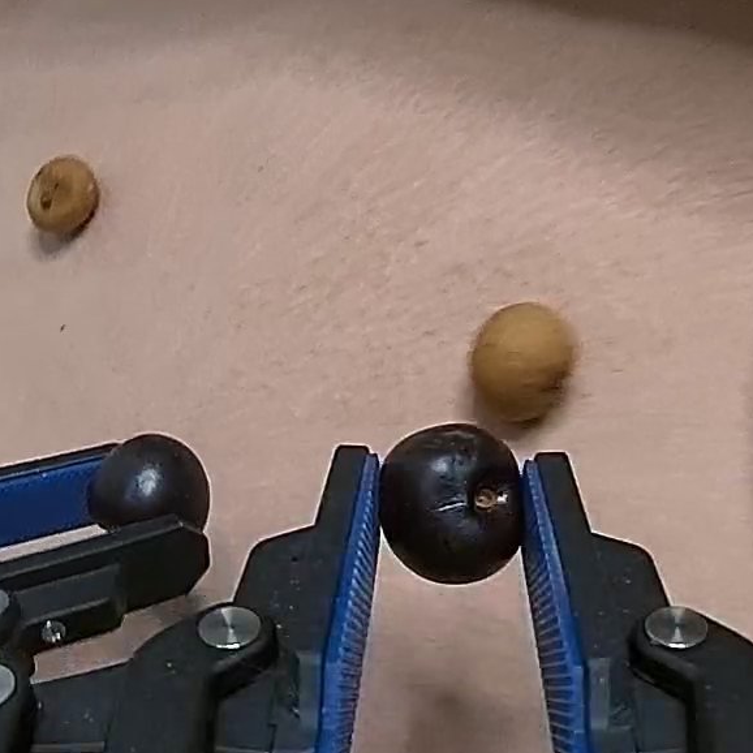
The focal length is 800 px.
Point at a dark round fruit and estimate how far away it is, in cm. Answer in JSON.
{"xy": [452, 481], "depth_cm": 11.4}
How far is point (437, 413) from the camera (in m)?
0.208
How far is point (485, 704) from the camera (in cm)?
17.3
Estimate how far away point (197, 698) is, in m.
0.066
